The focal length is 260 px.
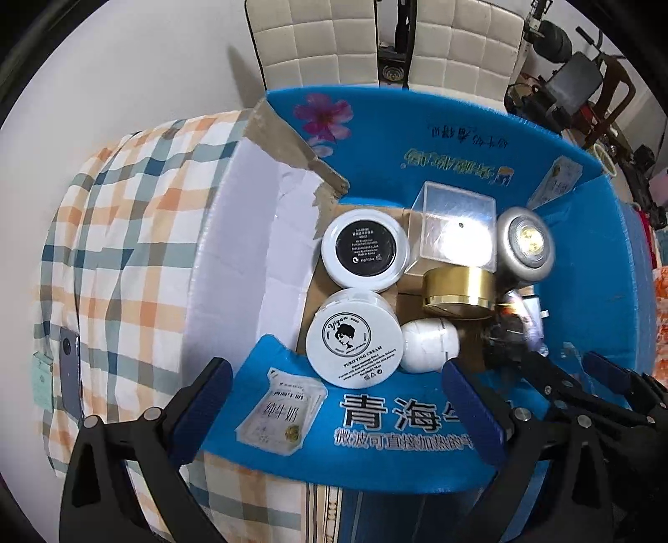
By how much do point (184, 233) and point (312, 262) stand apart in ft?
0.54

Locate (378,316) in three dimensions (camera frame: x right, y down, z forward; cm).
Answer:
(2.8, 2.1, 16.5)

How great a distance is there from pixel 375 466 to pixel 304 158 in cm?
23.6

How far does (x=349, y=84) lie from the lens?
2.291 feet

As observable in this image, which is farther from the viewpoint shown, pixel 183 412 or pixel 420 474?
pixel 420 474

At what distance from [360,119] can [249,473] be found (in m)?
0.34

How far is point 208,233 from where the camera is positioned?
0.14m

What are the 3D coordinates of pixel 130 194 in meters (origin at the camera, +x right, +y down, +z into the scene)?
(-0.307, -0.135, 0.274)

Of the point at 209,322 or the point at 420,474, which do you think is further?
the point at 209,322

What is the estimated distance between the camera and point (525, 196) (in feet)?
0.64

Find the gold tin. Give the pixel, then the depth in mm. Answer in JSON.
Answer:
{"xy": [457, 293], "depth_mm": 173}

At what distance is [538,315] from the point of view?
170 millimetres

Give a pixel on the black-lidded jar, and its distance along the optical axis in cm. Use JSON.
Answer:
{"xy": [365, 249], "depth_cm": 20.7}

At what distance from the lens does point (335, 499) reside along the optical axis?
0.620ft

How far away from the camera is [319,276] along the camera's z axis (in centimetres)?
23.2

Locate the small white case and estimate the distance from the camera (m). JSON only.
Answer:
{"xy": [430, 345], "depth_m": 0.194}

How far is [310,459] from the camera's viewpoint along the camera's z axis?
11.4 centimetres

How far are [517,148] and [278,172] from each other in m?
0.21

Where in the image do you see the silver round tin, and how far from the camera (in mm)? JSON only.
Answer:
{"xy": [525, 247], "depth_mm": 168}

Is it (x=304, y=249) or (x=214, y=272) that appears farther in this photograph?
(x=304, y=249)

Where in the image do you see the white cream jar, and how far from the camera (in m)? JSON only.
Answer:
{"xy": [354, 337], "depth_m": 0.168}

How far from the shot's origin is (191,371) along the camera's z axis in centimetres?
12.6

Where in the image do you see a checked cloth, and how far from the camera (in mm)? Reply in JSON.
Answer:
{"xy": [125, 251], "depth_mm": 262}
